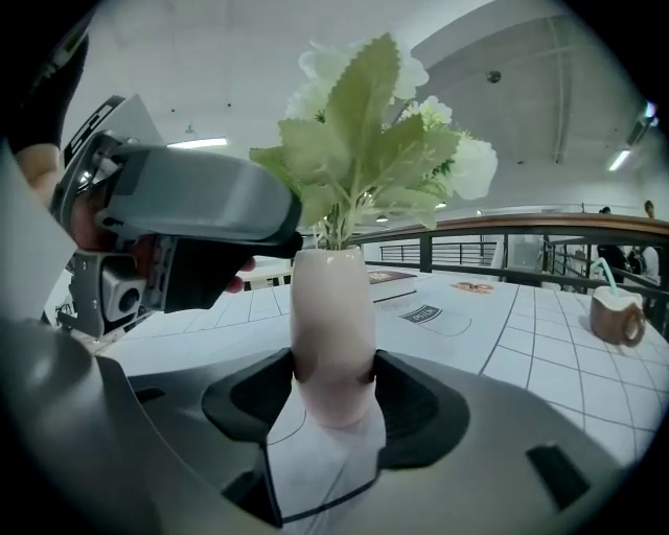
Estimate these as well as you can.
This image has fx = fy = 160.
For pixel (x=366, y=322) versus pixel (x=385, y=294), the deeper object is pixel (x=385, y=294).
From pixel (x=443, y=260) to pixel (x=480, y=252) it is 1409 mm.
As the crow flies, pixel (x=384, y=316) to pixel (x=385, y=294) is 86 mm.
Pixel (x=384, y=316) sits 277 mm from the camera.
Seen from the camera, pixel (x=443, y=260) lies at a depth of 5186 mm.
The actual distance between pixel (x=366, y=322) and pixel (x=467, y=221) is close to 792 mm.
